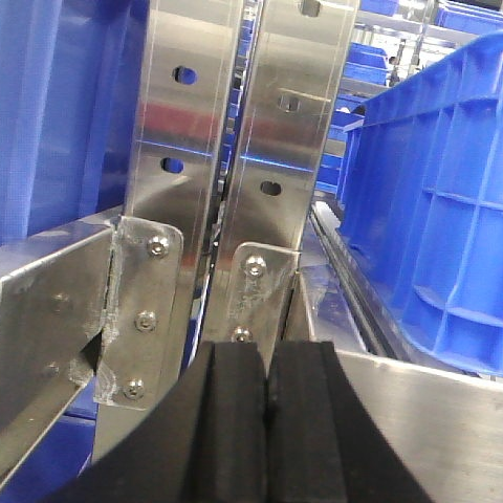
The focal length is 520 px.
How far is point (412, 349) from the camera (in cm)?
29.0
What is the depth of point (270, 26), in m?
0.273
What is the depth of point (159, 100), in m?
0.279
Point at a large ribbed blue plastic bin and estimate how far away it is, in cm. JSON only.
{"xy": [473, 225], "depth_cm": 25.6}
